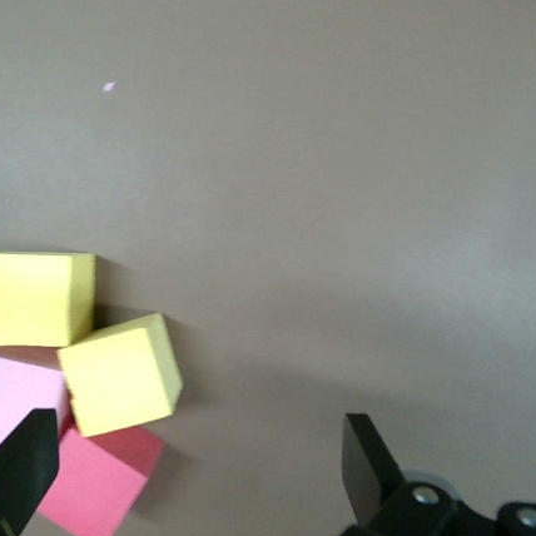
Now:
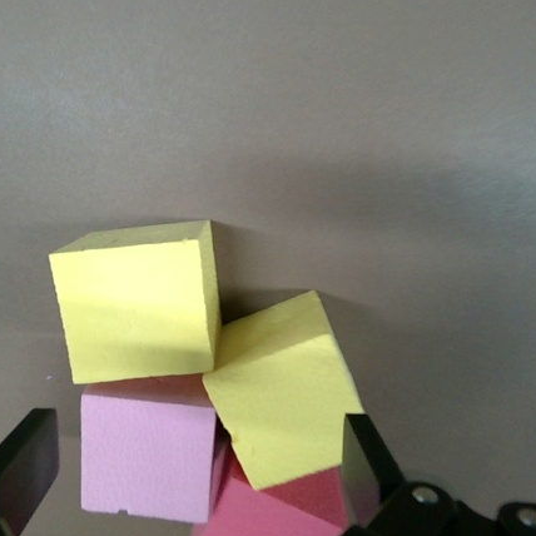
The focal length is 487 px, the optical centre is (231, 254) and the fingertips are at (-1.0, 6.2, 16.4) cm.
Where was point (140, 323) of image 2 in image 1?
[23, 306]
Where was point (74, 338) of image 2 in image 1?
out of view
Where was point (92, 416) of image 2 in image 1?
out of view
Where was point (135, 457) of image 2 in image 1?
[3, 403]
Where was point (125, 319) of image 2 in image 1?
[14, 303]
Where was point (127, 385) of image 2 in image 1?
[7, 350]
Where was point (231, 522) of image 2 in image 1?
[65, 464]
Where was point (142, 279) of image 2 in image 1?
[29, 278]
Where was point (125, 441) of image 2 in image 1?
out of view
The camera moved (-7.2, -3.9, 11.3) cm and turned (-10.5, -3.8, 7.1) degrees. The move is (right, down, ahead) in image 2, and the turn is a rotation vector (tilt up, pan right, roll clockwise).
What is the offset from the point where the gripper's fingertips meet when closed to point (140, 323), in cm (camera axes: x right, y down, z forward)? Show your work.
In image 1: (23, 306)
Lens distortion: small
Corrected for the turn = (23, 306) rotated by (10.5, 3.8, -7.1) degrees = (64, 239)
Shift in y = 239 − 323 = -84 px
Pixels from centre = 239 − 254 = -15 px
Depth = (focal length × move down − pixels from centre × move ahead) / shift = (487 × (-3.9) − (-15) × 11.3) / (-84) = (-1899.3 − (-169.5)) / (-84) = -1729.8 / (-84) = 20.6 cm
Right of the camera = (x − centre x) × depth / focal length = (140 − 231) × 20.6 / 487 = -3.8 cm
Down from the camera = (y − centre y) × depth / focal length = (323 − 254) × 20.6 / 487 = 2.9 cm
Offset = (right, down, depth) − fingertips = (-3.8, 2.9, 20.6) − (-1.0, 6.2, 16.4) = (-2.8, -3.3, 4.2) cm
Between the fingers? no
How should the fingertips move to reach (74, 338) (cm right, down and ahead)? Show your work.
In image 1: out of view, so can't triangulate
Depth by eye ≈ 21.2 cm
Right of the camera = (x − centre x) × depth / focal length = (74 − 231) × 21.2 / 487 = -6.8 cm
Down from the camera = (y − centre y) × depth / focal length = (338 − 254) × 21.2 / 487 = 3.7 cm
Offset = (right, down, depth) − fingertips = (-6.8, 3.7, 21.2) − (-1.0, 6.2, 16.4) = (-5.8, -2.5, 4.8) cm
Between the fingers? no
